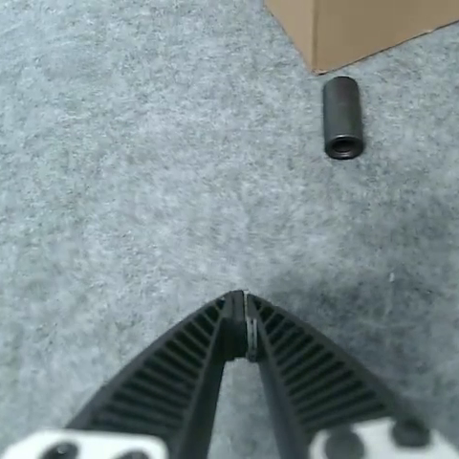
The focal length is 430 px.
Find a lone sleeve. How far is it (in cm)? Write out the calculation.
Position in the image: (340, 117)
Endpoints: (339, 76), (345, 158)
Apparent size = √((345 − 339)² + (158 − 76)²) = 82 px
Actual size ≈ 3.8 cm
Depth = focal length × actual size / apparent size = 430 × 3.8 / 82 = 19.9 cm
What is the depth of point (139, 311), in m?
0.174
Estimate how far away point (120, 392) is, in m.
0.087
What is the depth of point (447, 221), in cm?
18.2
